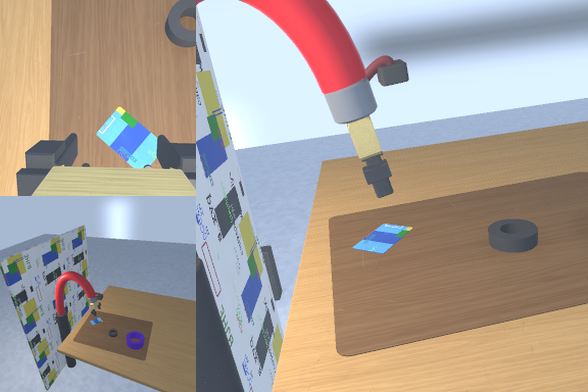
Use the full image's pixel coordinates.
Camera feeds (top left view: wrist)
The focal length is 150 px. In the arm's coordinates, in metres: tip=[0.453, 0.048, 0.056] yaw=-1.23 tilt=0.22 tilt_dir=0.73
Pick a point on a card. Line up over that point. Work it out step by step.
Card: at (129, 139)
Going straight down, the gripper lands at: (121, 132)
Gap right in the picture: about 0.011 m
Gap up in the picture: about -0.008 m
Picture right, in the arm's axes = (cos(yaw), sin(yaw)) = (cos(-1.23), sin(-1.23)) = (0.334, -0.942)
Picture up, in the arm's axes = (-sin(yaw), cos(yaw)) = (0.942, 0.334)
Move = gap right * picture right + gap up * picture up = 0.011 * (0.334, -0.942) + (-0.008) * (0.942, 0.334) = (-0.004, -0.013) m
Target = tip + move = (0.453, 0.048) + (-0.004, -0.013) = (0.449, 0.035) m
Length of the move = sqrt((-0.004)^2 + (-0.013)^2) = 0.014 m
Lined up already (within 0.02 m)? 0.014 < 0.02, so yes
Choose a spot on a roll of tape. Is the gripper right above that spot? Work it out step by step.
Roll of tape: at (195, 12)
Going straight down, the gripper lands at: (121, 132)
Gap right in the picture: about 0.101 m
Gap up in the picture: about 0.169 m
Picture right, in the arm's axes = (cos(yaw), sin(yaw)) = (cos(-1.23), sin(-1.23)) = (0.334, -0.942)
Picture up, in the arm's axes = (-sin(yaw), cos(yaw)) = (0.942, 0.334)
Move = gap right * picture right + gap up * picture up = 0.101 * (0.334, -0.942) + 0.169 * (0.942, 0.334) = (0.193, -0.039) m
Target = tip + move = (0.453, 0.048) + (0.193, -0.039) = (0.646, 0.009) m
Length of the move = sqrt(0.193^2 + (-0.039)^2) = 0.197 m
Lined up (within 0.02 m)? 0.197 >= 0.02, so no
